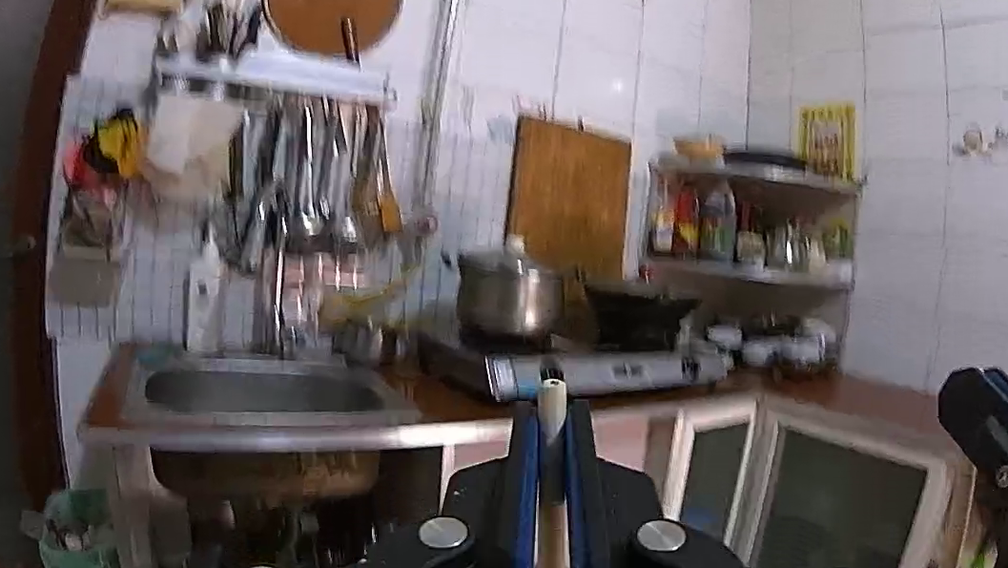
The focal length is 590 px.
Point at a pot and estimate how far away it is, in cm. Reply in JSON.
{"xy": [510, 299], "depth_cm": 123.1}
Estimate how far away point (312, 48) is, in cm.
126.8
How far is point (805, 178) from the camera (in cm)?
174.5
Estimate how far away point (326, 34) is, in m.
1.284
